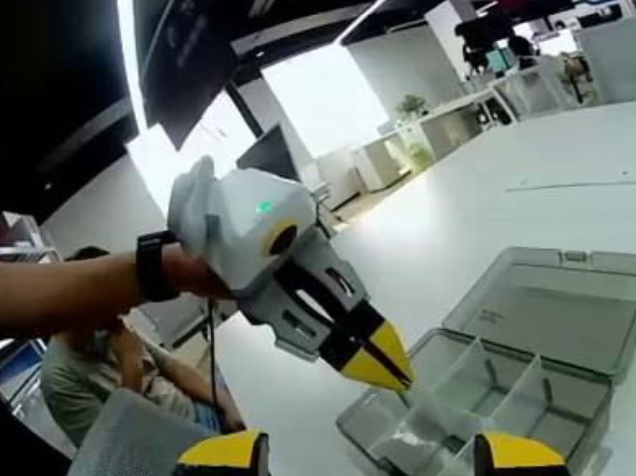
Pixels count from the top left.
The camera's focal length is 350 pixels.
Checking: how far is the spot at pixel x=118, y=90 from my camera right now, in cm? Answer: 311.3 centimeters
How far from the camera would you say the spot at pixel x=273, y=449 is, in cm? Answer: 30.6 centimeters
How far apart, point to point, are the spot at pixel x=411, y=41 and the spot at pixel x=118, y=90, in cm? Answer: 502.8 centimeters
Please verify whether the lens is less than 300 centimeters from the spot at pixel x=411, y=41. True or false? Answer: false
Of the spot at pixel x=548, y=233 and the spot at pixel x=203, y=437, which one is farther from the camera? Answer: the spot at pixel x=548, y=233
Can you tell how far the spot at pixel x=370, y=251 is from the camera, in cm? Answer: 67.5 centimeters
